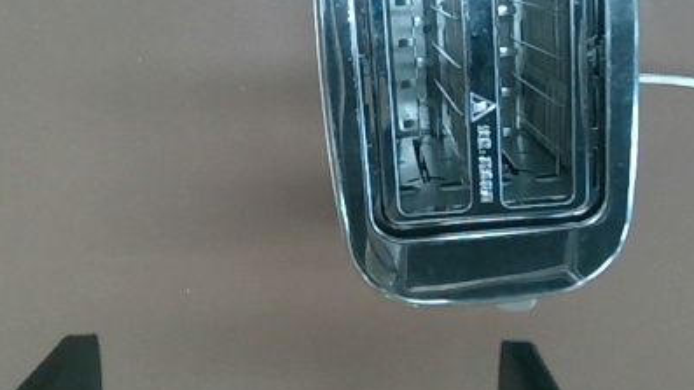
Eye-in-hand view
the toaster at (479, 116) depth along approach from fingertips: 0.175 meters
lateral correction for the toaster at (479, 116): Right
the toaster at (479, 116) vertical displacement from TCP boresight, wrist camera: Up by 0.036 meters
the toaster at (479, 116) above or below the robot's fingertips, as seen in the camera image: Above
